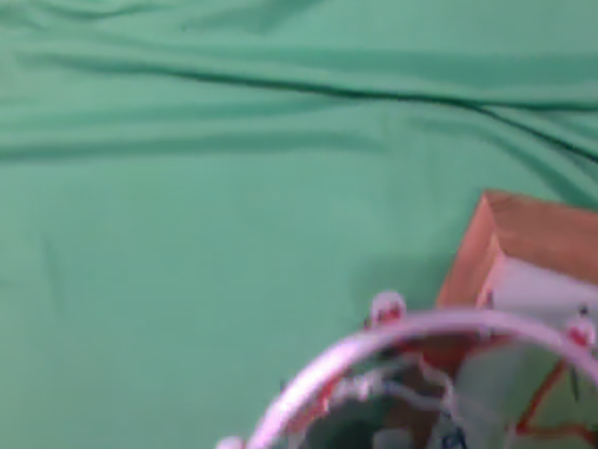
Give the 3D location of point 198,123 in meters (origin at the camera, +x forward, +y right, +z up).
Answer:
(0.482, -0.050, 0.051)

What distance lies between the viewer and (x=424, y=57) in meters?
0.489

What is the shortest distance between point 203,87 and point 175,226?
0.234ft

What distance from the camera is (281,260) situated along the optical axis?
49.0 centimetres

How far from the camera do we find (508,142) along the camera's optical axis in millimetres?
492

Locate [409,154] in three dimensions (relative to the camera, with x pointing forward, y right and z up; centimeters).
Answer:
(49.3, 5.8, 3.6)

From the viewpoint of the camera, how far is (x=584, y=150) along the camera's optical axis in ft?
1.611

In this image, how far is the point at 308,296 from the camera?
0.493 metres

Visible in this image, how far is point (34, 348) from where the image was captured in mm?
479

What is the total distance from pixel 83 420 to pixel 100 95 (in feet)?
0.532

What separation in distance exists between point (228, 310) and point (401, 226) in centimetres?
9.9

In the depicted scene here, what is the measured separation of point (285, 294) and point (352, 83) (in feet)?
0.373

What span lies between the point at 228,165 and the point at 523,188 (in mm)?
154

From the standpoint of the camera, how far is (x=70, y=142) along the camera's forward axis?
0.476m

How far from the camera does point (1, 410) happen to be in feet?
1.574

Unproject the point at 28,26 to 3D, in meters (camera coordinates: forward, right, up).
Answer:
(0.469, -0.131, 0.096)

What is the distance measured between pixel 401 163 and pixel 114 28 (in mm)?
158

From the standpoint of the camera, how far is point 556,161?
0.492 metres
